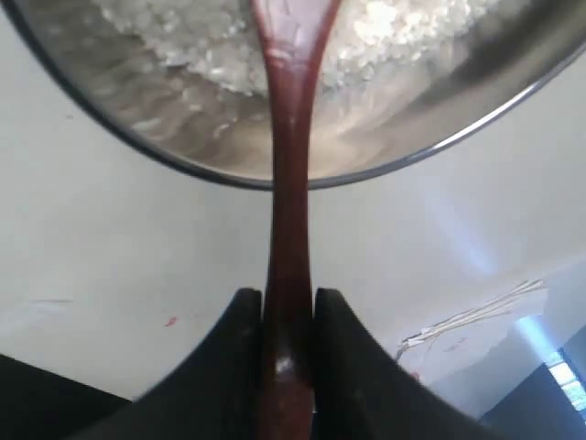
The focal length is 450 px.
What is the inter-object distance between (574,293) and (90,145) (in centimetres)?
68.0

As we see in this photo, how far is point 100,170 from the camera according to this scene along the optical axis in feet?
0.598

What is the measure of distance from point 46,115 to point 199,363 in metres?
0.117

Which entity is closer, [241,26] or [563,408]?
[241,26]

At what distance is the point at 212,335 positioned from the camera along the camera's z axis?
0.090 m

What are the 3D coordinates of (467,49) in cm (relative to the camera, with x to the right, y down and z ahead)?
(5.3, -4.6, 13.7)

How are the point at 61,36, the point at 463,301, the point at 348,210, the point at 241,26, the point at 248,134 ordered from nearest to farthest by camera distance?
the point at 61,36 → the point at 241,26 → the point at 248,134 → the point at 348,210 → the point at 463,301

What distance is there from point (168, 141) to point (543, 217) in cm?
37.8

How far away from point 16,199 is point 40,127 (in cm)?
3.9

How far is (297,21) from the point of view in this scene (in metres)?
0.094

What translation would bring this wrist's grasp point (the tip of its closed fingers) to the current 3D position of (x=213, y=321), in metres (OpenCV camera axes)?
(-0.056, 0.054, 0.206)

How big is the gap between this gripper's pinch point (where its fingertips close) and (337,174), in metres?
0.043

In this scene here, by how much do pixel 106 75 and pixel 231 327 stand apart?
2.39 inches

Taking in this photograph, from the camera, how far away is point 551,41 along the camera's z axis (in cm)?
12.3

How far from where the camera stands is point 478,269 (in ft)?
1.422

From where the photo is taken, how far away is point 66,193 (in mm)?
186

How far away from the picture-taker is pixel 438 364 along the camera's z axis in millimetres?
659

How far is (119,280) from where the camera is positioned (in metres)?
0.247

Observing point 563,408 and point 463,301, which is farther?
point 563,408

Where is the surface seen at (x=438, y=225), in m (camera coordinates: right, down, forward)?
(0.107, 0.017, 0.332)

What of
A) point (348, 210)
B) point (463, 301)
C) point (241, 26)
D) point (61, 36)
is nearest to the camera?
point (61, 36)

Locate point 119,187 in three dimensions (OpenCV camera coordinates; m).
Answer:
(-0.074, -0.006, 0.193)

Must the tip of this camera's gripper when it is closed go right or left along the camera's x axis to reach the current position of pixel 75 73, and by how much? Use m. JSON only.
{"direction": "left", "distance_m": 0.038}

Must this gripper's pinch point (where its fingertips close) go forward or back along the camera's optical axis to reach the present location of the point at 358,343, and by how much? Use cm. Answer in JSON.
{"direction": "back", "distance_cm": 3.2}

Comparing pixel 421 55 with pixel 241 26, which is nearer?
pixel 241 26

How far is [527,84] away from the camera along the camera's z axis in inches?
4.93
